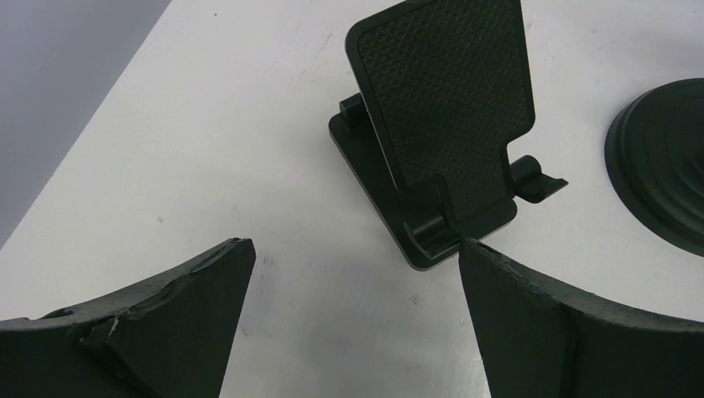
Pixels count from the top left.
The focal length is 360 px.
The approach-axis offset between the TCP and the black folding phone stand @ (423, 130) is 0.036 metres.
With respect to the gripper tips, the lateral displacement of the black folding phone stand @ (423, 130) is 0.028 metres right.
